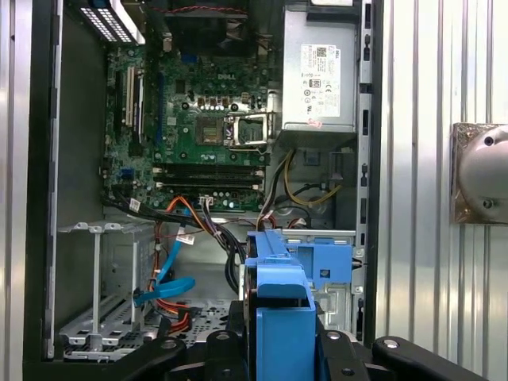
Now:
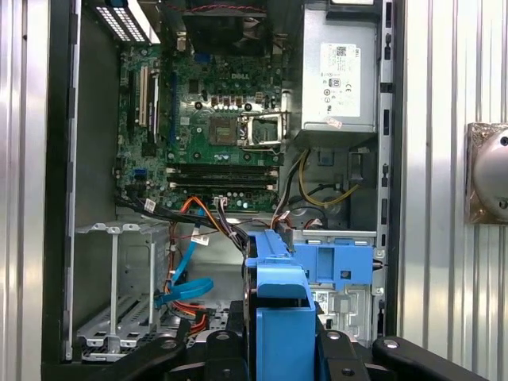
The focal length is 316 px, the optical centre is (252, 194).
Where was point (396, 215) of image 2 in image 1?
[376, 214]
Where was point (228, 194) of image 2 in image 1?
[215, 193]
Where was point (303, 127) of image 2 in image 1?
[284, 127]
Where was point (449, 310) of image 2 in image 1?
[435, 309]
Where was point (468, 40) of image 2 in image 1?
[454, 40]
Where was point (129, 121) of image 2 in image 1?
[116, 121]
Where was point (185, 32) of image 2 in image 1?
[170, 33]
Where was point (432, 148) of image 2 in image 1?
[418, 147]
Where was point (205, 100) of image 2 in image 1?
[192, 100]
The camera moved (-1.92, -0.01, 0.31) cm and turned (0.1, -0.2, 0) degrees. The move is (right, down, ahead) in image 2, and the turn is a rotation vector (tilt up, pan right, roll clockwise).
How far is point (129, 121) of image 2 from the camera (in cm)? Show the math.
Same point in image 1: (116, 121)
Lens distortion: small
Without the rotation = (116, 121) rotated by (-0.1, 0.2, 0) degrees = (117, 122)
Disparity in x = 117 - 129 = -12 px
Pixels from centre = 117 - 252 = -135 px
Depth = (focal length * move right - pixels from centre * move ahead) / disparity = (316 * (-1.92) - (-135) * 0.31) / (-12) = (-606.72 - (-41.85)) / (-12) = -564.87 / (-12) = 47.1 cm
